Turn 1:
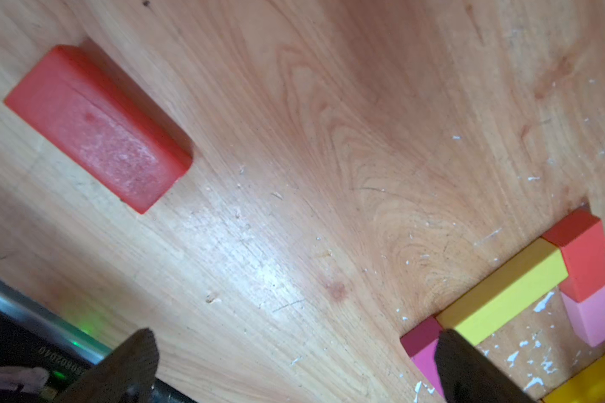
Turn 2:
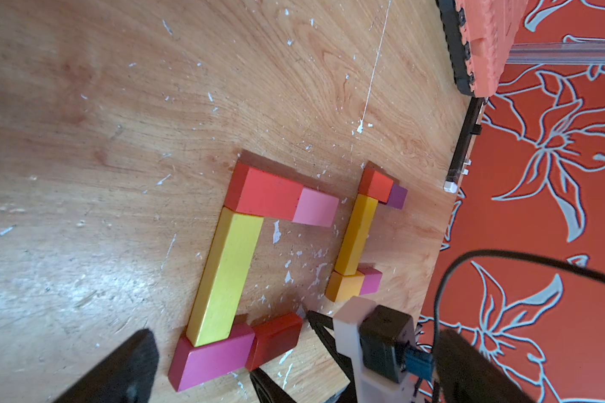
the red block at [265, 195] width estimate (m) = 0.029
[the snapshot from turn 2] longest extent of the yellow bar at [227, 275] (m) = 0.089
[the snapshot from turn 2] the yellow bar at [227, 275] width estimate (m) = 0.032
